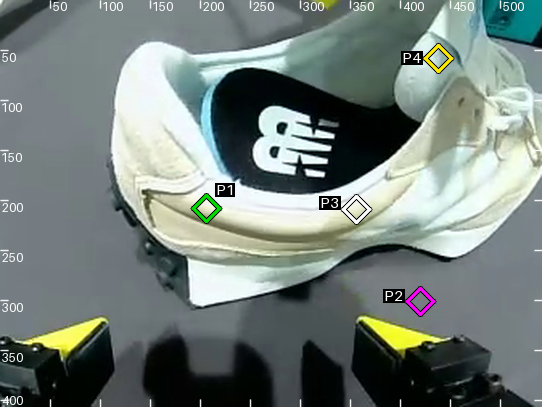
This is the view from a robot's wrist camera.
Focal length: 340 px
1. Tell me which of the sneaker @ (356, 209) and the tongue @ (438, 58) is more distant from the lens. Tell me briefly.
I think the sneaker.
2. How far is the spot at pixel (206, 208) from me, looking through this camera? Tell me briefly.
Looks like 10 cm.
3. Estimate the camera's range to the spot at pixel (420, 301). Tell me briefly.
About 18 cm from the camera.
